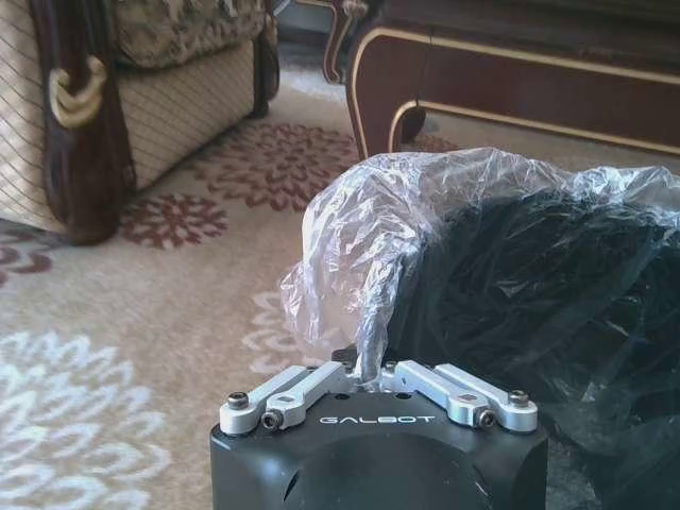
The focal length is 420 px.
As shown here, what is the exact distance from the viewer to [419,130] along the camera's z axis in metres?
1.38

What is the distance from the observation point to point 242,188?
1.00 m

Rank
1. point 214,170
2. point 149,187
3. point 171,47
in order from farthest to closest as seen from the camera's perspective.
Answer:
point 214,170 → point 149,187 → point 171,47

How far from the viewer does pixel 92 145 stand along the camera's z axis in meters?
0.67

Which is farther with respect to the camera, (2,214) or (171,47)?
(171,47)

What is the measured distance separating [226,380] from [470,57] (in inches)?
22.57

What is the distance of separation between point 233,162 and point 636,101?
0.88 meters

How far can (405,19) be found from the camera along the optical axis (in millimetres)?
594

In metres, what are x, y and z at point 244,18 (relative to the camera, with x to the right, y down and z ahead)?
(-0.227, -0.561, 0.963)

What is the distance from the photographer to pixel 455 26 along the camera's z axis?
583 millimetres

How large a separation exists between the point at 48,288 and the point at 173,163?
41.3cm

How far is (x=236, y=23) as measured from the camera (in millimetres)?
936

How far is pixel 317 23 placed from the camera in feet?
7.69

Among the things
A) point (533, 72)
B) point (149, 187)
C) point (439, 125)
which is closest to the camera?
point (533, 72)

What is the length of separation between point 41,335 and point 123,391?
0.16 metres

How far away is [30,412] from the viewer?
492 mm

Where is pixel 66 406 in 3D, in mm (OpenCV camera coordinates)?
(-336, 178, 504)

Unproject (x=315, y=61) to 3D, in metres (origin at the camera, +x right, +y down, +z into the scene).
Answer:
(-0.142, -1.027, 2.147)

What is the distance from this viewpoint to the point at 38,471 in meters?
0.44

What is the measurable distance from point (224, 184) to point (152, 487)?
0.71 meters

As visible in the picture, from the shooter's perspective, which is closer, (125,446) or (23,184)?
(125,446)

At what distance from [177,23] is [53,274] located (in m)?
0.49
